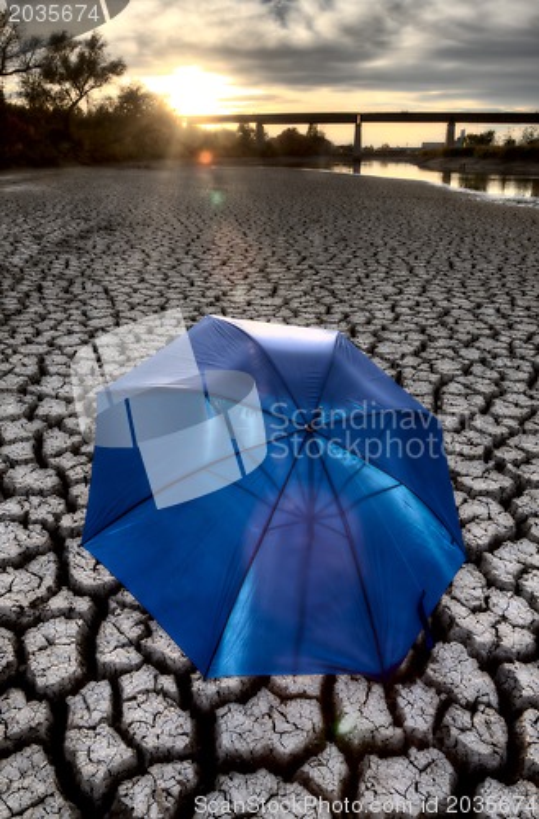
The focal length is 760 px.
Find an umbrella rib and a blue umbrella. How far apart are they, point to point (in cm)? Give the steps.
Umbrella rib: pixel (254, 556), depth ~ 165.8 cm
Blue umbrella: pixel (274, 500), depth ~ 164.3 cm
Gap across the image ~ 13.1 cm
Depth gap = 165.8 - 164.3 = 1.5 cm
Straight-line distance = sqrt(gap across the image**2 + depth gap**2) = sqrt(13.1**2 + 1.5**2) = 13.2 cm
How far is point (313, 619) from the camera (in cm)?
167.0
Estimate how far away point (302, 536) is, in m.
1.642
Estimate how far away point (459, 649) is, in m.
2.014
